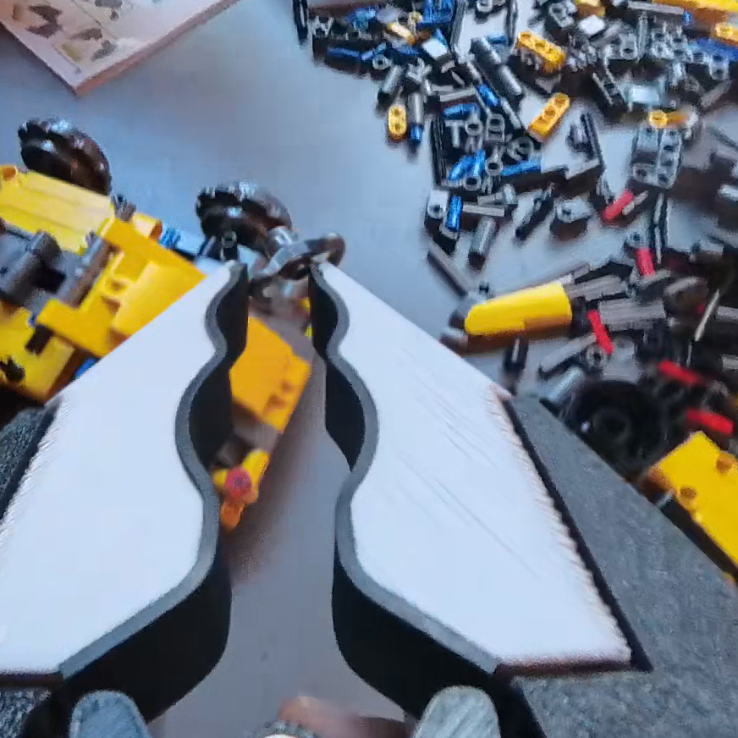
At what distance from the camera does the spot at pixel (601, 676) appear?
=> 6.8 cm
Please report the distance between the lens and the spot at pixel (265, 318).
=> 21.2 cm
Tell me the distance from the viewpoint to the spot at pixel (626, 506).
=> 8.6 cm
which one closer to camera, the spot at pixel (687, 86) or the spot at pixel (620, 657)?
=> The spot at pixel (620, 657)
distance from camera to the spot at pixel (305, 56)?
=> 31.1 cm
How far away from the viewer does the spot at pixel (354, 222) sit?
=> 27.3 cm
